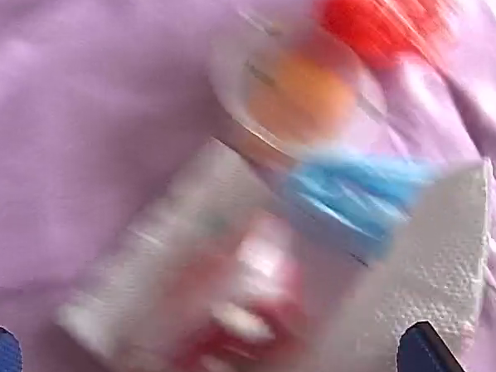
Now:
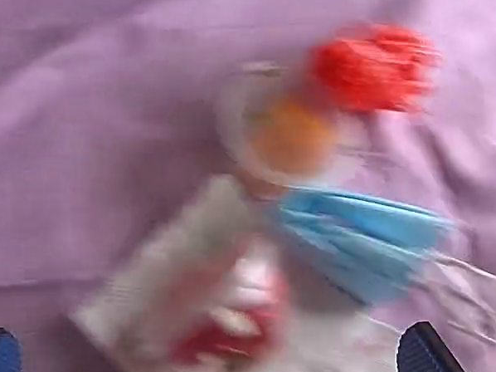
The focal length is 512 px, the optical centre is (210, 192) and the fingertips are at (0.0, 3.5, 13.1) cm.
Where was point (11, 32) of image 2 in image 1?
out of view
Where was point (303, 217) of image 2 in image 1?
[318, 187]
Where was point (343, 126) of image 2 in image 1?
[358, 83]
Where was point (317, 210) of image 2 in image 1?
[332, 178]
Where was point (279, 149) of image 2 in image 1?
[286, 114]
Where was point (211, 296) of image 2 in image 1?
[218, 287]
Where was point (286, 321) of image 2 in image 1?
[305, 306]
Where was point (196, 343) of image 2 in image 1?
[201, 346]
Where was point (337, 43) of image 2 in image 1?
out of view
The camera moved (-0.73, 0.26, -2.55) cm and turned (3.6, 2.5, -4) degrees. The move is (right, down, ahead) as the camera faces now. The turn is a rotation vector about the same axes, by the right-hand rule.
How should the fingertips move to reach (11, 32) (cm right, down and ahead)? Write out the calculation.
Same point in image 1: out of view, so can't triangulate
Depth ≈ 22.5 cm
Right of the camera ≈ -9.6 cm
Down from the camera ≈ -7.7 cm
From the fingertips = (right, down, depth) - fingertips = (-9.6, -7.7, 22.5) - (0.0, 3.5, 13.1) = (-9.6, -11.2, 9.4) cm
Would closing now pinch that exact spot? no
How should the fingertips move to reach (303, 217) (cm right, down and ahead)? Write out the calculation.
Same point in image 1: (318, 187)
Lens distortion: small
Without the rotation = (318, 187) rotated by (-3.6, -2.5, 4) degrees = (294, 226)
Parallax in x = 294 - 303 = -9 px, too small to triangulate
Depth ≈ 18.6 cm
Right of the camera = (x - centre x) × depth / focal length = (303 - 210) × 18.6 / 512 = 3.4 cm
Down from the camera = (y - centre y) × depth / focal length = (217 - 192) × 18.6 / 512 = 0.9 cm
From the fingertips = (right, down, depth) - fingertips = (3.4, 0.9, 18.6) - (0.0, 3.5, 13.1) = (3.4, -2.6, 5.5) cm
Would closing now pinch that exact spot? no
